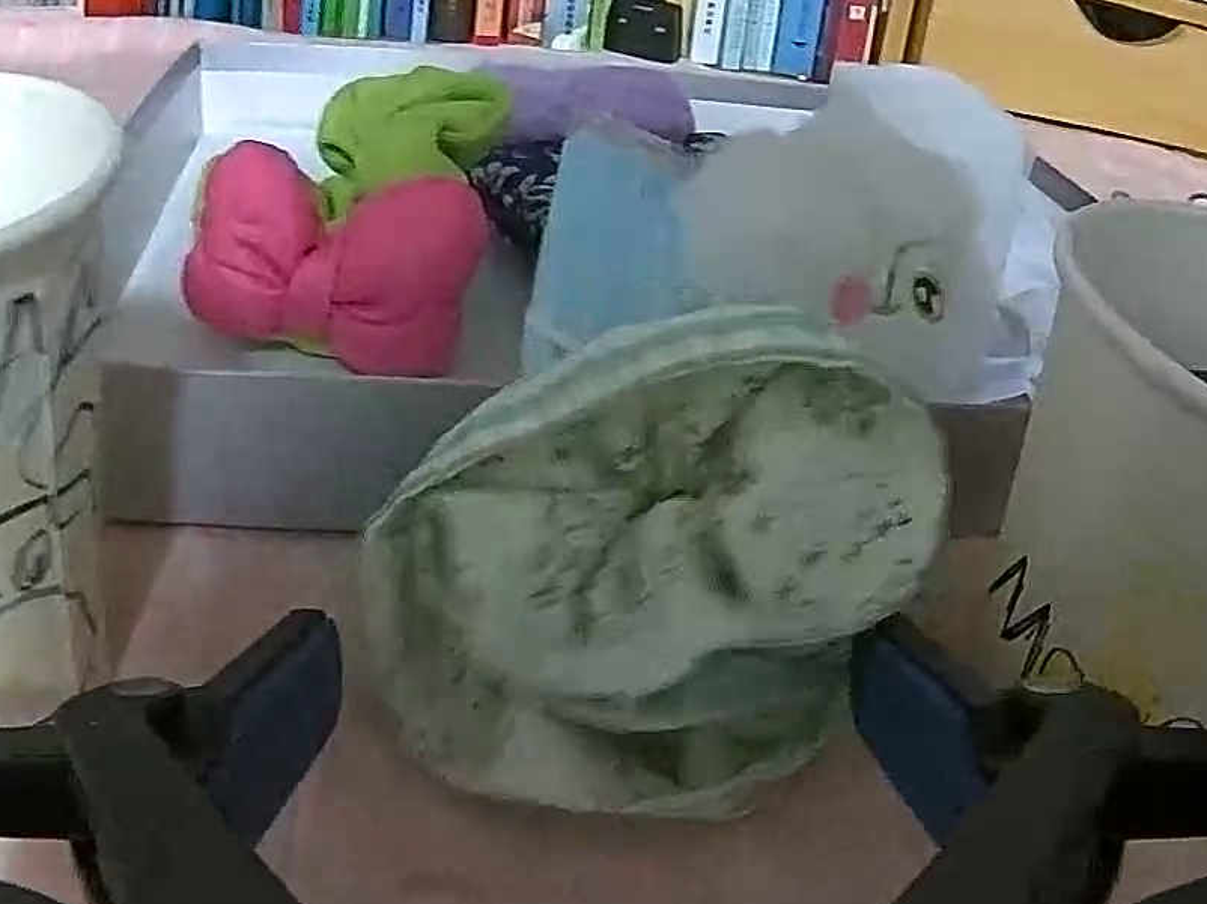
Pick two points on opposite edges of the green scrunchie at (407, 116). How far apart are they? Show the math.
True size ≈ 4.9 cm
Opposite edges: (321, 160), (509, 91)
Apparent size = √((509 − 321)² + (160 − 91)²) = 200 px
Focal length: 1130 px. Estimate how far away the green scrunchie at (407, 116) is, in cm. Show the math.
Distance = focal length × true size ÷ apparent size = 1130 × 4.9 ÷ 200 = 27.7 cm
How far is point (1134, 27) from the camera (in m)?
0.547
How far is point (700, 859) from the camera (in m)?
0.152
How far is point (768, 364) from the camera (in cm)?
13.6
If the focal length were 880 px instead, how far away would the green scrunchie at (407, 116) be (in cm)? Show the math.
Distance = focal length × true size ÷ apparent size = 880 × 4.9 ÷ 200 = 21.6 cm
